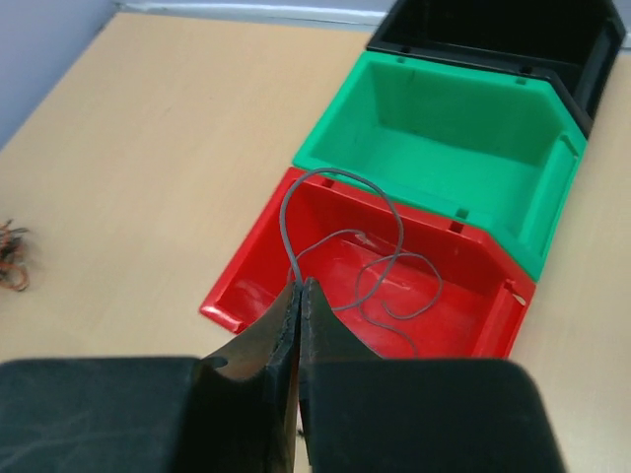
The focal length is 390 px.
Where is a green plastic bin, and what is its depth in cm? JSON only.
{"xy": [480, 148], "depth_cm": 32.9}
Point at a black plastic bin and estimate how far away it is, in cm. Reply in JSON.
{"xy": [559, 41], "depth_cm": 33.4}
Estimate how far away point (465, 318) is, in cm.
27.9
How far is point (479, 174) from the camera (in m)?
0.324
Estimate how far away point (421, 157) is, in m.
0.345
